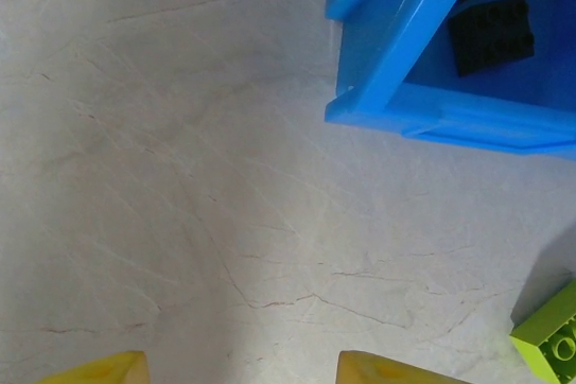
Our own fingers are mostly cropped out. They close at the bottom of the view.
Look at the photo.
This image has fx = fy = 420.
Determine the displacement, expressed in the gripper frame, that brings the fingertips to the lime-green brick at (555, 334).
Right: 17.9 cm / down: 9.1 cm / forward: 11.3 cm

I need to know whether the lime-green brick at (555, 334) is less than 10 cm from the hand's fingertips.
No

